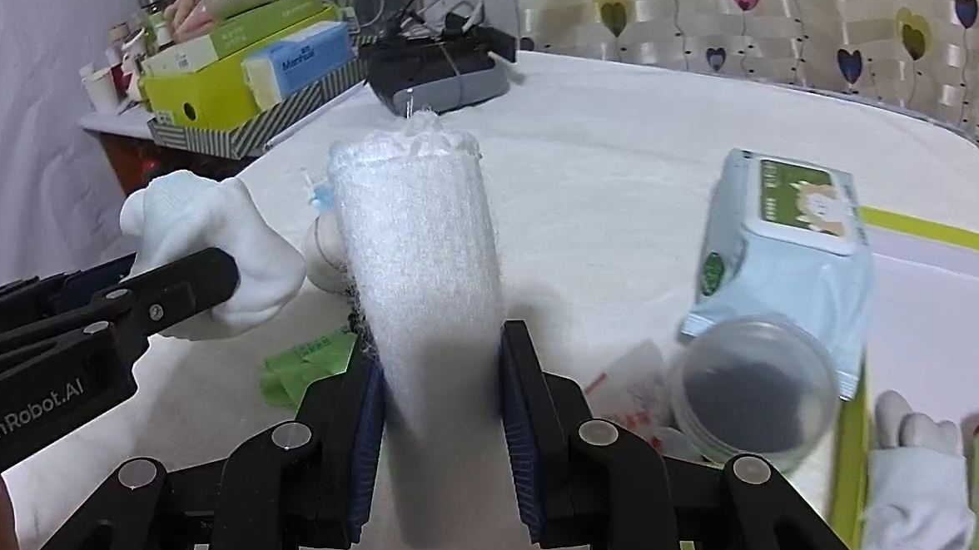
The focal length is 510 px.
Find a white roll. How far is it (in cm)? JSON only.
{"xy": [409, 192], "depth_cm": 10.2}
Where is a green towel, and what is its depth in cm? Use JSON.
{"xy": [290, 372], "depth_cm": 26.7}
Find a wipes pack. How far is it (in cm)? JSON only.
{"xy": [784, 240], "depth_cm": 19.7}
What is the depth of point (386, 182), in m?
0.102
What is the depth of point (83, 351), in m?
0.089
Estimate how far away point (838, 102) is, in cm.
41.9
